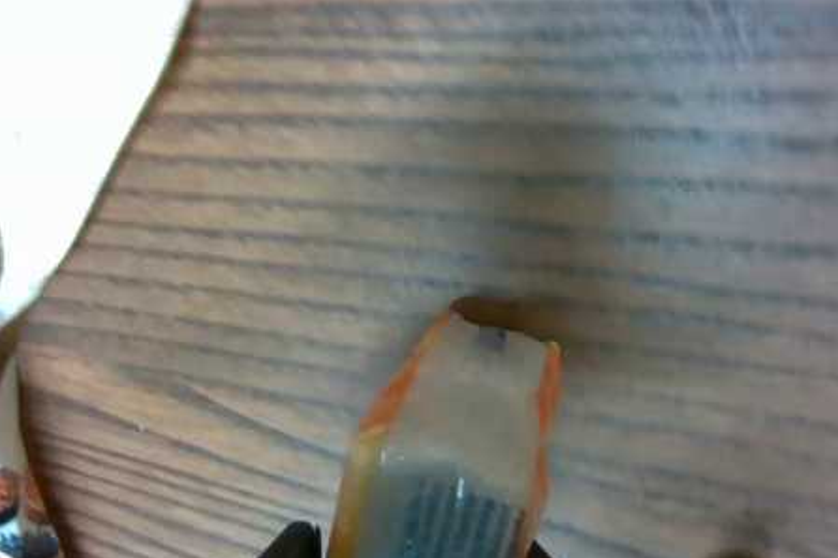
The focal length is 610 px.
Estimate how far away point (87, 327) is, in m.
0.146
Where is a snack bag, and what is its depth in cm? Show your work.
Location: (446, 474)
Edge pixels: (343, 481), (534, 529)
Size in the image = √((534 - 343)² + (529 - 481)²) = 197 px
Actual size ≈ 2.8 cm
Depth = focal length × actual size / size in the image = 610 × 2.8 / 197 = 8.7 cm
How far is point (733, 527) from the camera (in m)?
0.124
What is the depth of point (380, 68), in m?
0.120
